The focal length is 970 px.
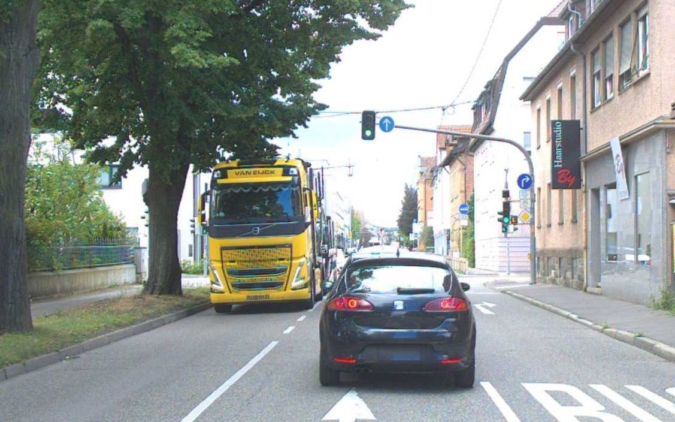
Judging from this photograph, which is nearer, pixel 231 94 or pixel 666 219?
pixel 666 219

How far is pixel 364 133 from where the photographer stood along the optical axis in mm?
36713

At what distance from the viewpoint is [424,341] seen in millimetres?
9870

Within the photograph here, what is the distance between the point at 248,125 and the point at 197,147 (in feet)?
8.07

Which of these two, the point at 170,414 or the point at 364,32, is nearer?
the point at 170,414

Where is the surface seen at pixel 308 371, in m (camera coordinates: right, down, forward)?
(-0.36, 1.91, 12.04)

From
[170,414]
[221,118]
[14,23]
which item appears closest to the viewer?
[170,414]

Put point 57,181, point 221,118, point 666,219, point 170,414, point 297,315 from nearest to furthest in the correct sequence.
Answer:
point 170,414 → point 666,219 → point 297,315 → point 221,118 → point 57,181

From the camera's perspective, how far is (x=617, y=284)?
985 inches

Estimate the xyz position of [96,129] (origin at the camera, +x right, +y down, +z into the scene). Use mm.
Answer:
(-6174, -1982, 25464)

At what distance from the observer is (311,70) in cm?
2835

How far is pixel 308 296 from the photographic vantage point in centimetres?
2407

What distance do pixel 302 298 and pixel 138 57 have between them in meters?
7.56

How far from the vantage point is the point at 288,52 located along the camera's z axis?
102 feet

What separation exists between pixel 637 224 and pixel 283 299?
8.88 meters

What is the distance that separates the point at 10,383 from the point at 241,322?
30.0 feet

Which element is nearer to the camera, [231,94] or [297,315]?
[297,315]

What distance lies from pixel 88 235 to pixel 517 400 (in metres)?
26.6

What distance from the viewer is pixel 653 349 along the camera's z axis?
47.9 ft

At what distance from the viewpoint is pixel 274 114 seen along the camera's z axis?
86.8ft

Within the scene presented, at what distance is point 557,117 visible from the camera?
3384 cm

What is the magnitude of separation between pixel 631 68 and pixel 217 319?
37.9ft

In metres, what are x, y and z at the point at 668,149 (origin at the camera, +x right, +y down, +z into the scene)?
(7.29, -1.30, 20.92)
